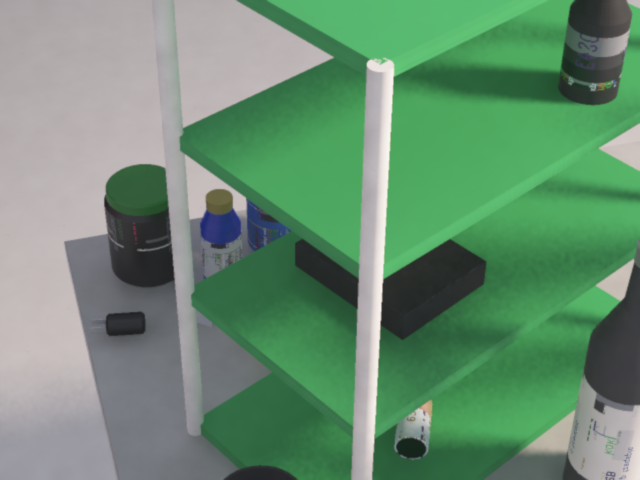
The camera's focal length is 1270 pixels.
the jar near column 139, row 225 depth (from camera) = 140 centimetres
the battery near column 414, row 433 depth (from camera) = 123 centimetres
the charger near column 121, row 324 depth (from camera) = 139 centimetres
